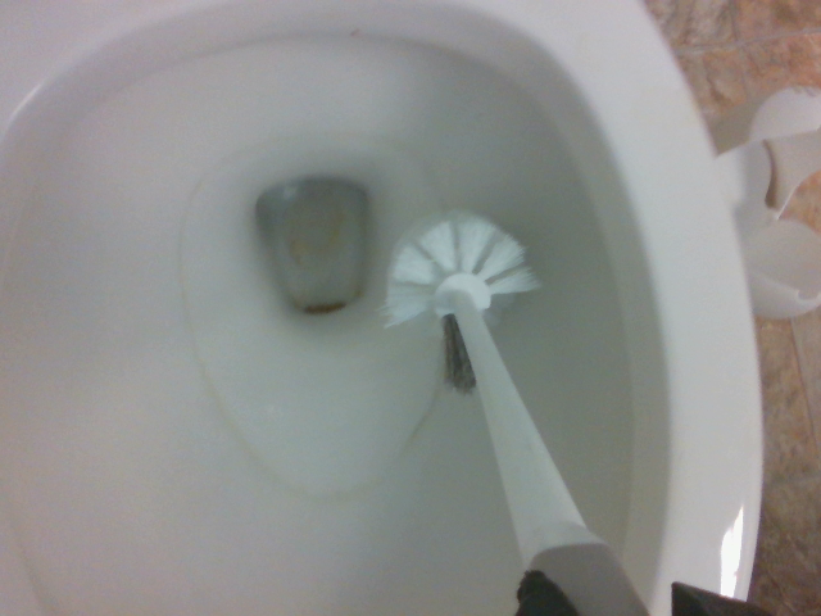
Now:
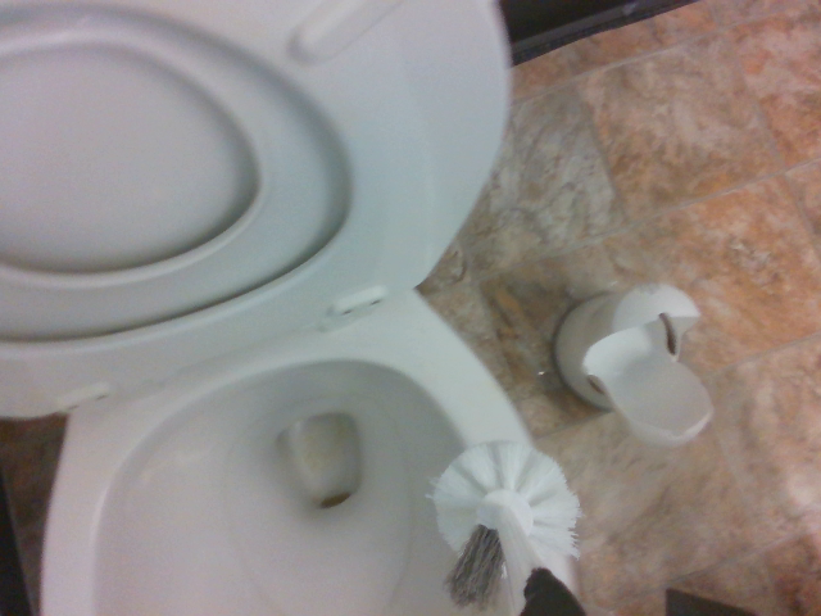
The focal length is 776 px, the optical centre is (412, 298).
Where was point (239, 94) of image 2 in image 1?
out of view
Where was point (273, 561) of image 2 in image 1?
[234, 364]
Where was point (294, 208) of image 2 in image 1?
out of view
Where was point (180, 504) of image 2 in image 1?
[113, 242]
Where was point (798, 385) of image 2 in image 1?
out of view
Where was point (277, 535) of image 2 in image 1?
[243, 332]
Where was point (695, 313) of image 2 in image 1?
out of view
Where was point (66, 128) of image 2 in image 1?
out of view
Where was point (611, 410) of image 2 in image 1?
hidden
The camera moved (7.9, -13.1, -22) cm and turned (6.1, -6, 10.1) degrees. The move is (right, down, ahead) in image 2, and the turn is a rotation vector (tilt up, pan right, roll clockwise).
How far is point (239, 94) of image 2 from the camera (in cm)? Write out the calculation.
Same point in image 1: out of view, so can't triangulate
Depth by eye ~ 33.2 cm
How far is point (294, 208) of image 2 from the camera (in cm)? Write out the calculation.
Same point in image 1: out of view, so can't triangulate
Depth by eye ~ 40.6 cm
